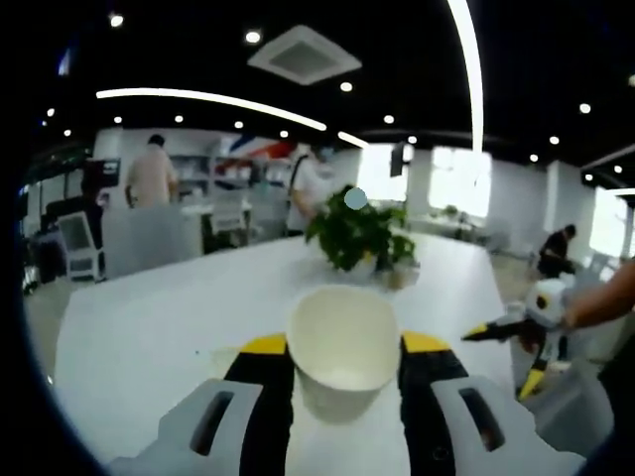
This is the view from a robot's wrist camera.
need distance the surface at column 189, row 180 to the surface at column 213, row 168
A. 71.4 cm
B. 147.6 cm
A
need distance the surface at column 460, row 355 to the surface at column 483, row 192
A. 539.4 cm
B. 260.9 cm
A
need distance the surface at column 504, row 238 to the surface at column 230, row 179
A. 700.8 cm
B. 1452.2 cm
A
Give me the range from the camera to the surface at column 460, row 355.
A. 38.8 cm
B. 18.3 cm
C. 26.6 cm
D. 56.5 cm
A
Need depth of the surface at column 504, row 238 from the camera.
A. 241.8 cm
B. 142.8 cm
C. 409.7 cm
C
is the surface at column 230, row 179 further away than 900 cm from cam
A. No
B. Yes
A
